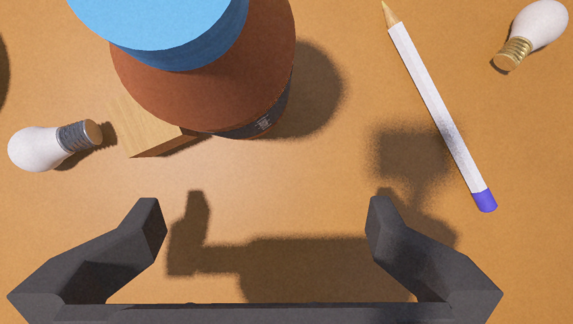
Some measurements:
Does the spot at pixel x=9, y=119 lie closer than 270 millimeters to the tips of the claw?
Yes.
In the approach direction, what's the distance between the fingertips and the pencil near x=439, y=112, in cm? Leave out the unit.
4.5
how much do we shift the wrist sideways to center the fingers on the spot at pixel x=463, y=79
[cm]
right 10.5
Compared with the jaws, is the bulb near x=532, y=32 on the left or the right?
right
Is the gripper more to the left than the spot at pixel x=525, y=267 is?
Yes.
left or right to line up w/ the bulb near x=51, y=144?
left
